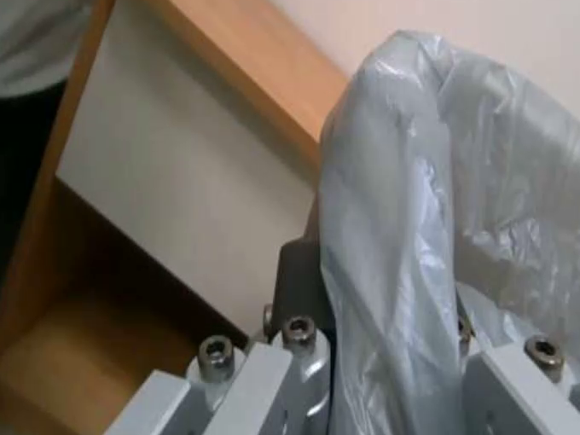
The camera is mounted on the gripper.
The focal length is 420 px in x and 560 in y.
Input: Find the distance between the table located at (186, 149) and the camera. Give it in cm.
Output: 34.8cm
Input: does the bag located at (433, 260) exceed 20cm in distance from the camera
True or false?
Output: false
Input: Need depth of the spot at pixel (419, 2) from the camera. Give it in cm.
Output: 58.7cm
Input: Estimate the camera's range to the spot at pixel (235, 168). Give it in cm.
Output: 34.5cm
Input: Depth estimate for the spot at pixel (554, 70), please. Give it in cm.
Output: 57.8cm
